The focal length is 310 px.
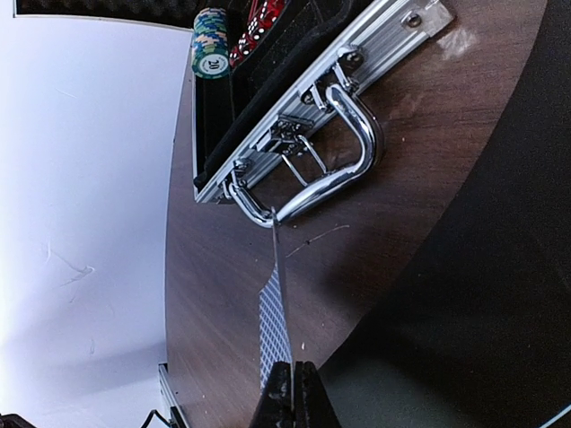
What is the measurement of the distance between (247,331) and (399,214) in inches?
6.19

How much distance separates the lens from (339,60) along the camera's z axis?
0.106 m

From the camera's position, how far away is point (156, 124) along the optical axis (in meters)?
0.489

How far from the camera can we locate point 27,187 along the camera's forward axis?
1.252ft

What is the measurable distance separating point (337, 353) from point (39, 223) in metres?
0.523

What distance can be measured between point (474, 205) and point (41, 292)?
2.014 ft

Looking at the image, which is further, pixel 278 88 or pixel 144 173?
pixel 144 173

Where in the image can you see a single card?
[275,326]

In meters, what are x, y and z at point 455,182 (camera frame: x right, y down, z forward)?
(0.060, -0.011, 0.096)

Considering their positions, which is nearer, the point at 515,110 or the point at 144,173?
the point at 515,110

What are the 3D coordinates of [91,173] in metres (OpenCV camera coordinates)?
(-0.329, -0.068, 0.442)

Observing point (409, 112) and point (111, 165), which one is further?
point (111, 165)

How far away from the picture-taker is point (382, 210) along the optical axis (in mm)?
125

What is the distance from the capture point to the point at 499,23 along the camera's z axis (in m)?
0.076

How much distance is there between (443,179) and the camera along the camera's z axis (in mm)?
101

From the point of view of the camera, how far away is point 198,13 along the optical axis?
0.812ft

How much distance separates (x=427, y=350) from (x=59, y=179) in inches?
21.51

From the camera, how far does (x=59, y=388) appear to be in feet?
1.425
